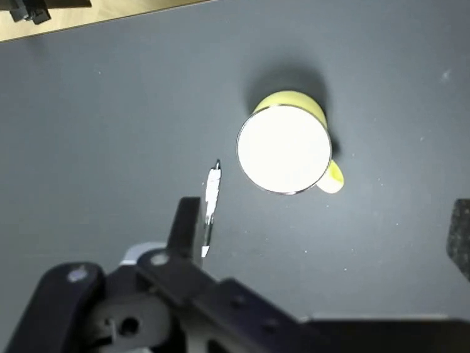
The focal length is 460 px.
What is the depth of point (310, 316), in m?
0.635
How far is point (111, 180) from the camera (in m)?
0.603
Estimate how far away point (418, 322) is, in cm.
9.6
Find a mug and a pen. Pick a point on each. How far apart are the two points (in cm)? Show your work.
Mug: pixel (288, 163), depth ~ 46.4 cm
Pen: pixel (213, 178), depth ~ 57.5 cm
Offset in the image plane ~ 8.5 cm
Depth offset = 57.5 - 46.4 = 11.1 cm
Straight-line distance = sqrt(offset in the image plane**2 + depth offset**2) = sqrt(8.5**2 + 11.1**2) = 14.0 cm
